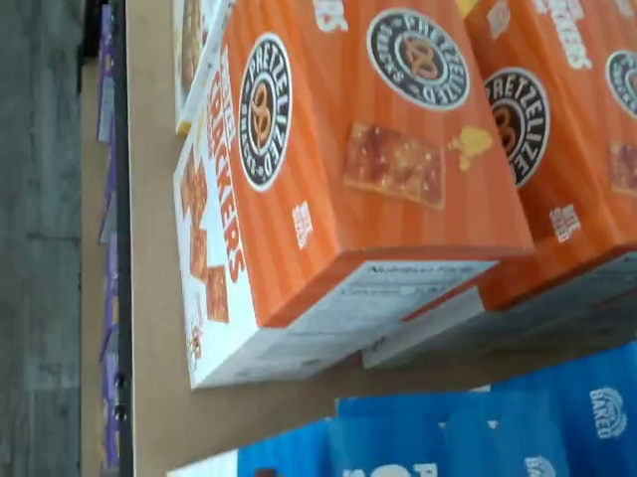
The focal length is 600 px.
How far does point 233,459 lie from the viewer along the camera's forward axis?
0.698ft

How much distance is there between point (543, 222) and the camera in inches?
9.71

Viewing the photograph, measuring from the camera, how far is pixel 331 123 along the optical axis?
18.3 cm

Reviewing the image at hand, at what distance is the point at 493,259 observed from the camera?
197mm

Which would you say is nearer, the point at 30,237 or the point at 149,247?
the point at 149,247

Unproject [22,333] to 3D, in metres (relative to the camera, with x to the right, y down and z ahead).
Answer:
(-0.498, 0.137, 0.988)

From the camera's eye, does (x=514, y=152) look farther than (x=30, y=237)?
No

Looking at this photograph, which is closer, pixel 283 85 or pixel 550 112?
pixel 283 85

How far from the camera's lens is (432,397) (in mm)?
152

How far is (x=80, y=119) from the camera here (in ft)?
3.875

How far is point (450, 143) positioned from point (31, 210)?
1044 mm

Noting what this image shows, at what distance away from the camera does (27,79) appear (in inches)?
46.12

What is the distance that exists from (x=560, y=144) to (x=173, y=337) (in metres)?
0.234

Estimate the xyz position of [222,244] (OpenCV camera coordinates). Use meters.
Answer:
(-0.048, -0.002, 0.272)

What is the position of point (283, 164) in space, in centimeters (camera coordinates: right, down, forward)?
(-1.5, -2.9, 20.3)

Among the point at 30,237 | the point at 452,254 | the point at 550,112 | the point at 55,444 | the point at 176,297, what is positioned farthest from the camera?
the point at 30,237

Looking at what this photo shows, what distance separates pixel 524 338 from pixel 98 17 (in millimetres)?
970

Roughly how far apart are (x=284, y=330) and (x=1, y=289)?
3.030ft

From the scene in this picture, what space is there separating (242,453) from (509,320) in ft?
0.534

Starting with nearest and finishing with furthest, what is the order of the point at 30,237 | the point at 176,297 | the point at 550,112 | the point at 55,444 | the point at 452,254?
the point at 452,254 < the point at 550,112 < the point at 176,297 < the point at 55,444 < the point at 30,237

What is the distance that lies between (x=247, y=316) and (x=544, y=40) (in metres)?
0.167

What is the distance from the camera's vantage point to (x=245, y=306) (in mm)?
246

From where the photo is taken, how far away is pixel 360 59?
0.196 meters
